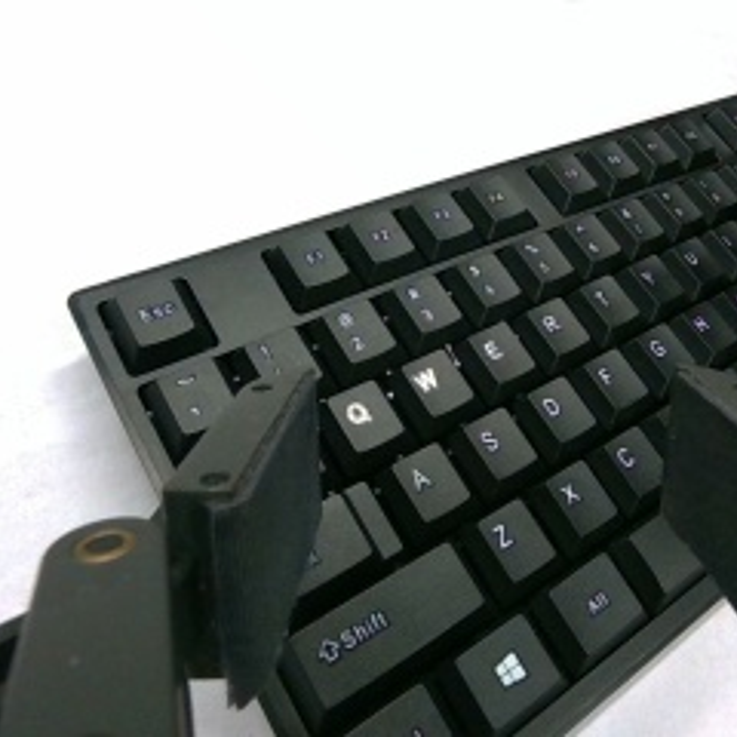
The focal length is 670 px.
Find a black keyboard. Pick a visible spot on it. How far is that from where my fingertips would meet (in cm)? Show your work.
Where the fingertips would meet: at (498, 413), depth ≈ 11.4 cm
Black keyboard: at (720, 237), depth ≈ 20.4 cm
Forward = object depth - fingertip depth = 20.4 - 11.4 = 9.0 cm
Right of the fingertips ≈ 7.6 cm
Down from the fingertips ≈ -4.8 cm
Straight-line distance = sqrt(forward^2 + right^2 + down^2) = sqrt(9.0^2 + 7.6^2 + (-4.8)^2) = 12.7 cm
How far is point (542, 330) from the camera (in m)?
0.17
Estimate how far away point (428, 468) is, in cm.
14.1
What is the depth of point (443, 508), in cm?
13.7
